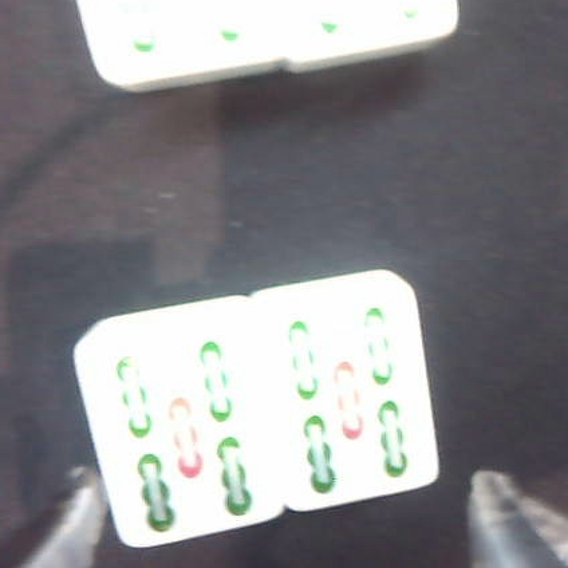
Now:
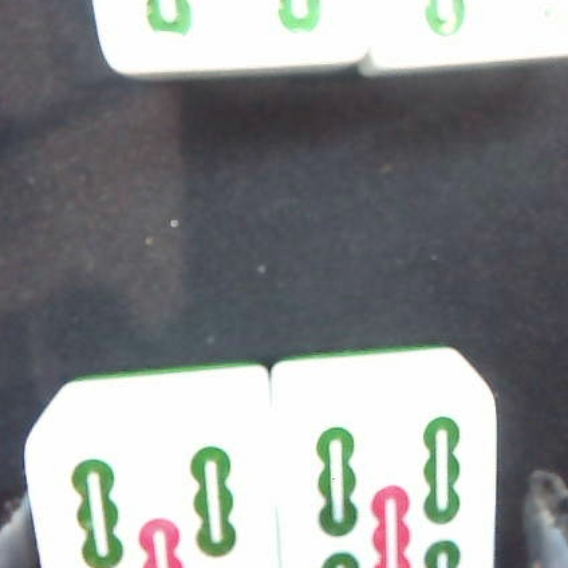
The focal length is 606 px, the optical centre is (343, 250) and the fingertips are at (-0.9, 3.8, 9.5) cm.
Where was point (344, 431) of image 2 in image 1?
[305, 323]
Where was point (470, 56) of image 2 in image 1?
[356, 47]
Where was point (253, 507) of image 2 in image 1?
[245, 383]
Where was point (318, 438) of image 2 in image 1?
[288, 331]
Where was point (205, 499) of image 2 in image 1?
[210, 380]
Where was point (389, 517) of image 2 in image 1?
[345, 385]
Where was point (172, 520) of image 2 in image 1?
[188, 397]
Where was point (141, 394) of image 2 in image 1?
[156, 316]
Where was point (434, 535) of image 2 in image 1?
[378, 396]
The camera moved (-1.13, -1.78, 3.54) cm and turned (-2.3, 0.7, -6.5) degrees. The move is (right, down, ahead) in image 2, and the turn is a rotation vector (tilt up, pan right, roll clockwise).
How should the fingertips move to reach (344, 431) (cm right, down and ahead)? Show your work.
Same point in image 1: (305, 323)
Lens distortion: small
Corrected for the turn = (305, 323) rotated by (2.3, -0.7, 6.5) degrees = (291, 293)
Disparity in y = 293 - 431 = -138 px
Pixels from centre = 293 - 250 = 43 px
Depth = (focal length × move down - pixels from centre × move ahead) / disparity = (606 × (-1.78) - 43 × 3.54) / (-138) = (-1078.68 - 152.22) / (-138) = -1230.9 / (-138) = 8.9 cm
Right of the camera = (x - centre x) × depth / focal length = (344 - 343) × 8.9 / 606 = 0.0 cm
Down from the camera = (y - centre y) × depth / focal length = (431 - 250) × 8.9 / 606 = 2.7 cm
Offset = (right, down, depth) - fingertips = (0.0, 2.7, 8.9) - (-0.9, 3.8, 9.5) = (0.9, -1.1, -0.6) cm
Between the fingers? maybe
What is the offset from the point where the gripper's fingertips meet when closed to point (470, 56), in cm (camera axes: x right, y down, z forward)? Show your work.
Same point in image 1: (356, 47)
Lens distortion: small
Corrected for the turn = (356, 47) rotated by (2.3, -0.7, 6.5) degrees = (373, 22)
Disparity in x = 373 - 470 = -97 px
Pixels from centre = 373 - 343 = 30 px
Depth = (focal length × move right - pixels from centre × move ahead) / disparity = (606 × (-1.13) - 30 × 3.54) / (-97) = (-684.78 - 106.2) / (-97) = -790.98 / (-97) = 8.2 cm
Right of the camera = (x - centre x) × depth / focal length = (470 - 343) × 8.2 / 606 = 1.7 cm
Down from the camera = (y - centre y) × depth / focal length = (56 - 250) × 8.2 / 606 = -2.6 cm
Offset = (right, down, depth) - fingertips = (1.7, -2.6, 8.2) - (-0.9, 3.8, 9.5) = (2.6, -6.4, -1.3) cm
Between the fingers? no
